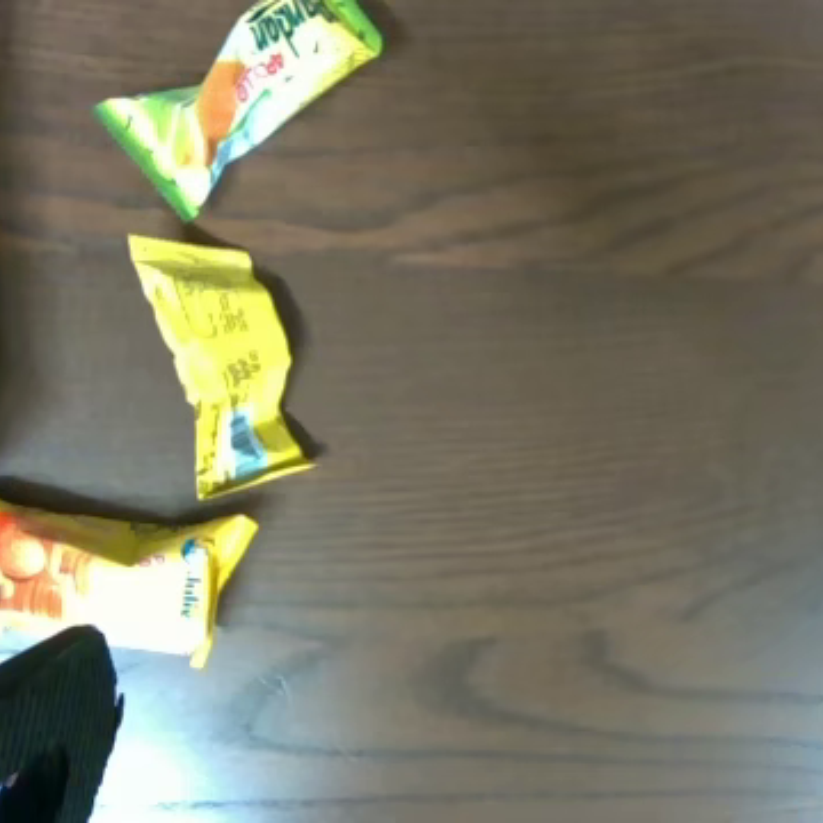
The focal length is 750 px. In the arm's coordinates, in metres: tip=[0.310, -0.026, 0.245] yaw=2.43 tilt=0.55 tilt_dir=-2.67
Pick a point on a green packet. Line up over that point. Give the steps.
Green packet: pixel (298, 44)
Where the gripper would land: (339, 522)
Gap right in the picture: about -0.024 m
Gap up in the picture: about 0.206 m
Picture right, in the arm's axes = (cos(yaw), sin(yaw)) = (cos(2.43), sin(2.43)) = (-0.757, 0.653)
Picture up, in the arm's axes = (-sin(yaw), cos(yaw)) = (-0.653, -0.757)
Move = gap right * picture right + gap up * picture up = -0.024 * (-0.757, 0.653) + 0.206 * (-0.653, -0.757) = (-0.116, -0.172) m
Target = tip + move = (0.310, -0.026) + (-0.116, -0.172) = (0.194, -0.198) m
Distance to move = sqrt((-0.116)^2 + (-0.172)^2) = 0.207 m
Lined up already (within 0.02 m)? 0.207 >= 0.02, so no
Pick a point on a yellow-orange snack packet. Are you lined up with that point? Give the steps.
Yellow-orange snack packet: pixel (49, 572)
Where the gripper would land: (339, 522)
Gap right in the picture: about -0.114 m
Gap up in the picture: about -0.016 m
Picture right, in the arm's axes = (cos(yaw), sin(yaw)) = (cos(2.43), sin(2.43)) = (-0.757, 0.653)
Picture up, in the arm's axes = (-sin(yaw), cos(yaw)) = (-0.653, -0.757)
Move = gap right * picture right + gap up * picture up = -0.114 * (-0.757, 0.653) + (-0.016) * (-0.653, -0.757) = (0.097, -0.062) m
Target = tip + move = (0.310, -0.026) + (0.097, -0.062) = (0.407, -0.088) m
Distance to move = sqrt(0.097^2 + (-0.062)^2) = 0.115 m
Lined up (within 0.02 m)? 0.115 >= 0.02, so no
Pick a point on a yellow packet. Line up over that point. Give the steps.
Yellow packet: pixel (218, 318)
Where the gripper would land: (339, 522)
Gap right in the picture: about -0.053 m
Gap up in the picture: about 0.086 m
Picture right, in the arm's axes = (cos(yaw), sin(yaw)) = (cos(2.43), sin(2.43)) = (-0.757, 0.653)
Picture up, in the arm's axes = (-sin(yaw), cos(yaw)) = (-0.653, -0.757)
Move = gap right * picture right + gap up * picture up = -0.053 * (-0.757, 0.653) + 0.086 * (-0.653, -0.757) = (-0.016, -0.100) m
Target = tip + move = (0.310, -0.026) + (-0.016, -0.100) = (0.294, -0.126) m
Distance to move = sqrt((-0.016)^2 + (-0.100)^2) = 0.101 m
Lined up already (within 0.02 m)? 0.101 >= 0.02, so no
